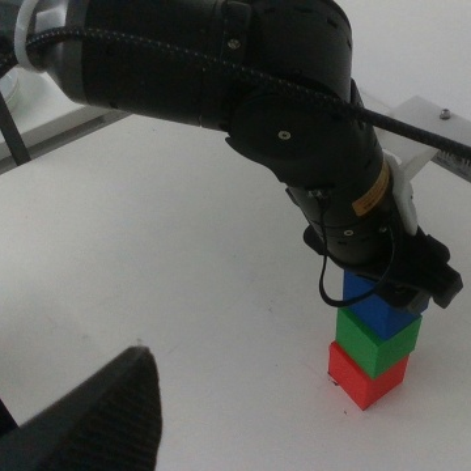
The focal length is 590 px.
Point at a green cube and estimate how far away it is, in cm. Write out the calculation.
Location: (374, 352)
Edge pixels: (338, 341), (412, 349)
Apparent size = sqrt((412 - 338)^2 + (349 - 341)^2) = 74 px
True size: about 6.2 cm
Depth = focal length * true size / apparent size = 590 * 6.2 / 74 = 49.4 cm
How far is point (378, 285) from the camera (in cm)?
37.8
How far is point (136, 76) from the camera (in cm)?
24.4
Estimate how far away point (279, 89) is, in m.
0.242
